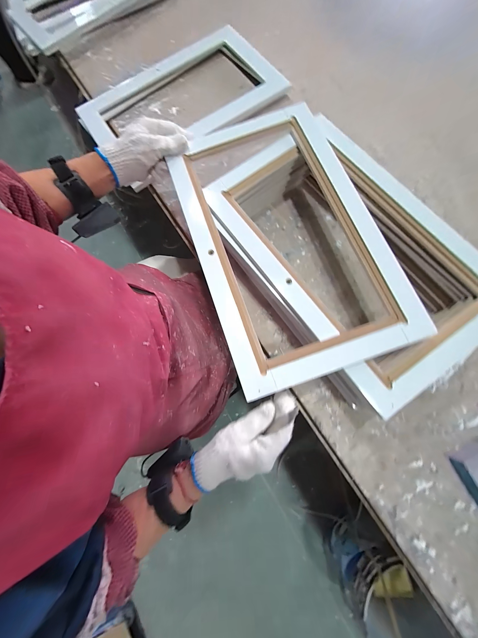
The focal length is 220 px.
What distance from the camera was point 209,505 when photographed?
109.5cm

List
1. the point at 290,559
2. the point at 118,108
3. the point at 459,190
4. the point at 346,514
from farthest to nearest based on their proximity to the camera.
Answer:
the point at 290,559 > the point at 346,514 > the point at 118,108 > the point at 459,190

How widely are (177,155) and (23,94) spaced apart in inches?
98.49

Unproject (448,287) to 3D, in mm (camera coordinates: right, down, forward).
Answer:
(324, -49, 347)

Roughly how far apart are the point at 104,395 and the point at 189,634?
147.3 cm

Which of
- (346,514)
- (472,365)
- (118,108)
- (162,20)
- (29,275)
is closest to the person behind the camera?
(29,275)

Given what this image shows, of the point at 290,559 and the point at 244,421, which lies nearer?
the point at 244,421

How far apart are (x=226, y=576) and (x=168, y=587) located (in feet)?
0.881

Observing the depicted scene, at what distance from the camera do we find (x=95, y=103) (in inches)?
20.99

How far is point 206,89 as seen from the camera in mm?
558

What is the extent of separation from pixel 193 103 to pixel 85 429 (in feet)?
2.400

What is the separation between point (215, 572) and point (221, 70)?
182.0 centimetres

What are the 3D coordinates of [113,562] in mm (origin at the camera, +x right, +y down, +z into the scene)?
(-129, 249, 230)

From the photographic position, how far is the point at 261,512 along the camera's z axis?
1.068m

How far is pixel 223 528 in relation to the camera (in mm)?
1088

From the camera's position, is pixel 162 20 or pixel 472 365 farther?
pixel 162 20

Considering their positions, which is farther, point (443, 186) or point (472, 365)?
point (443, 186)

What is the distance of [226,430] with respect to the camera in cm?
28.1

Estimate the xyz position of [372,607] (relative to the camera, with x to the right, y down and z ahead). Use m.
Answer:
(0.453, 0.980, 0.761)

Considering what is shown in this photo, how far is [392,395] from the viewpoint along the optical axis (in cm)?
28.2

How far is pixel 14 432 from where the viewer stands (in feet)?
0.387

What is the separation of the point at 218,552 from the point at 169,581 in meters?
0.244

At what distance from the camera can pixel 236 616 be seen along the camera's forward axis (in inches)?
36.69
